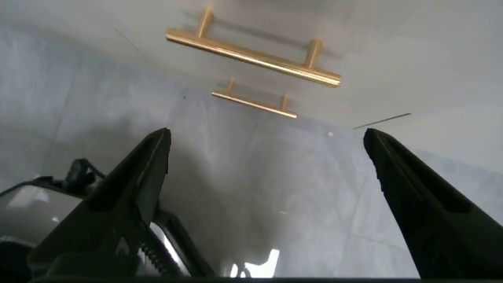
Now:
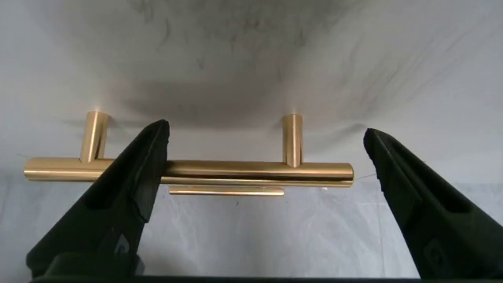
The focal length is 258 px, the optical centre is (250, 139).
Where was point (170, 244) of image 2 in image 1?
[195, 144]
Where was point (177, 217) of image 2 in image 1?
[205, 125]
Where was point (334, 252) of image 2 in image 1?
[321, 185]
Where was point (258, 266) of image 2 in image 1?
[258, 179]
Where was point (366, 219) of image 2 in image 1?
[355, 168]
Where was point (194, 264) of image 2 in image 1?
[210, 164]
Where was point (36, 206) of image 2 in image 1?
[98, 88]
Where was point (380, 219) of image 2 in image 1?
[367, 171]
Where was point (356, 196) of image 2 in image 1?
[353, 148]
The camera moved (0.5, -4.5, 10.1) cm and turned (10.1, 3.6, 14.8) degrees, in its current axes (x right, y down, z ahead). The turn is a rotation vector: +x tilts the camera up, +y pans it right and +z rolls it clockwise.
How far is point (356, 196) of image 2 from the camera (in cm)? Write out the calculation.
In image 1: (353, 148)
Lens distortion: small
Without the rotation = (353, 148) rotated by (-10.1, -3.6, -14.8) degrees = (341, 168)
Disparity in y = 168 - 196 = -28 px
Pixels from centre = 168 - 139 = 29 px
Depth = (focal length * move down - pixels from centre * move ahead) / disparity = (258 * (-4.5) - 29 * 10.1) / (-28) = (-1161 - 292.9) / (-28) = -1453.9 / (-28) = 51.9 cm
